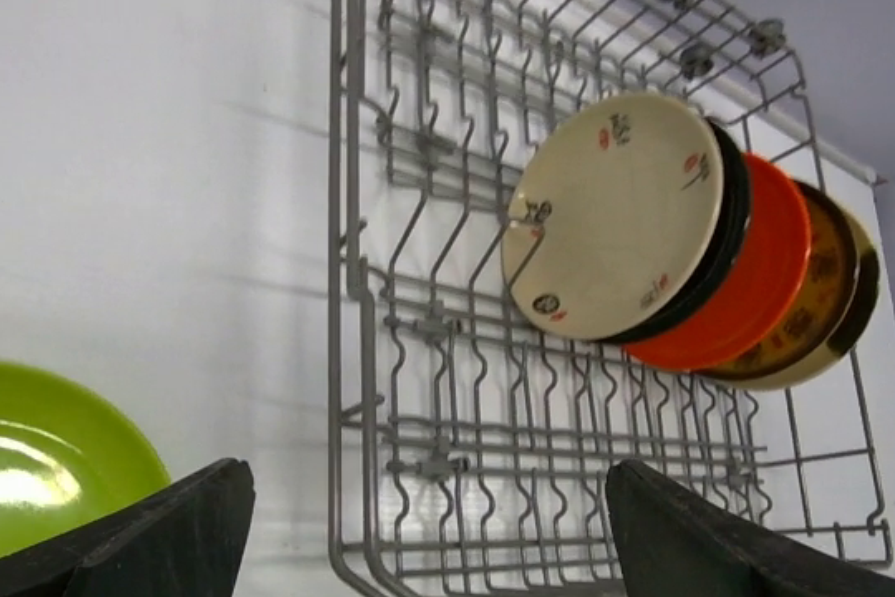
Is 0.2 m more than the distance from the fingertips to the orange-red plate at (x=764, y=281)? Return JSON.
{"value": false}
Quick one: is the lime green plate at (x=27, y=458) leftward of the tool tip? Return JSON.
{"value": true}
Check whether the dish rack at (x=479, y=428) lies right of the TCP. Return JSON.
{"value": true}
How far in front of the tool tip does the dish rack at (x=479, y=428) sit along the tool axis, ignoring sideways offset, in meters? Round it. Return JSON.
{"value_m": 0.15}
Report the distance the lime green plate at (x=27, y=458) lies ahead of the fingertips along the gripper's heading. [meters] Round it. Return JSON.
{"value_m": 0.06}
